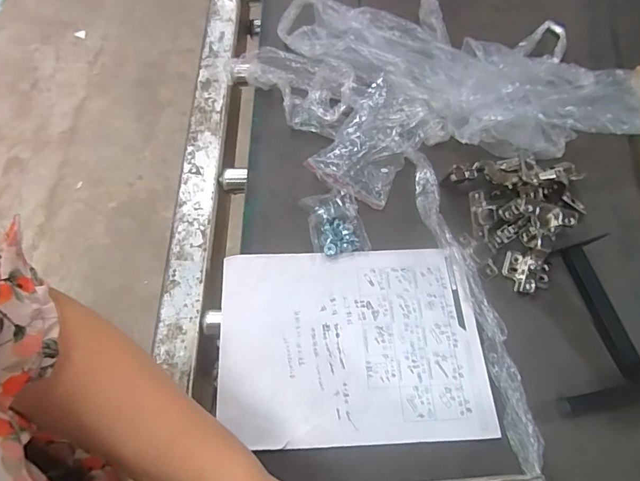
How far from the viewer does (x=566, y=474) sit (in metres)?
0.428

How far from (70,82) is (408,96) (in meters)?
1.920

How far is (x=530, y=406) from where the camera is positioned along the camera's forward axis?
0.438m

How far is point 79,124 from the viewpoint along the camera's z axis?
71.00 inches

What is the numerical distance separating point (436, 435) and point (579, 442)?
0.146 m

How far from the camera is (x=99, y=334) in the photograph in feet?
0.895

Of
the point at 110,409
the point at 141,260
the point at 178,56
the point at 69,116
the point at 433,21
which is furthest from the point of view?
the point at 178,56

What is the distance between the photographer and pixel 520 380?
0.443m

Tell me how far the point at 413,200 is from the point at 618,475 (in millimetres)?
357

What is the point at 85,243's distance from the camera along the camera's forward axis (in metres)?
1.528

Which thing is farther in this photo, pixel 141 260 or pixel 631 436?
pixel 141 260

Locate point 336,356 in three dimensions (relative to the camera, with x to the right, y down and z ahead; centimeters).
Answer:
(1.7, 12.6, 45.8)

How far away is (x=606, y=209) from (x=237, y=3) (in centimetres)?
67.8

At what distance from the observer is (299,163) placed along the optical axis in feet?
1.853

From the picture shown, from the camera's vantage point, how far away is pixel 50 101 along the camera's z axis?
1862 millimetres

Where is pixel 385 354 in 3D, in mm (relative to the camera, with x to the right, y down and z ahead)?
(71, 123, 458)

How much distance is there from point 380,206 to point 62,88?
1.950 metres

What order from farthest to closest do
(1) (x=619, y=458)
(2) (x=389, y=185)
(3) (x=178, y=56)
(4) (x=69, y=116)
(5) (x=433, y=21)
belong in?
(3) (x=178, y=56), (4) (x=69, y=116), (5) (x=433, y=21), (2) (x=389, y=185), (1) (x=619, y=458)

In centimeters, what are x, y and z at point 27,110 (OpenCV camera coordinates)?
(-125.3, -55.4, 180.0)

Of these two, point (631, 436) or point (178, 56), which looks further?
point (178, 56)

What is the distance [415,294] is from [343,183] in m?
0.170

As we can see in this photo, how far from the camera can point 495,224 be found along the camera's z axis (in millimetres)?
518

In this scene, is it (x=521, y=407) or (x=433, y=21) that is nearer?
(x=521, y=407)
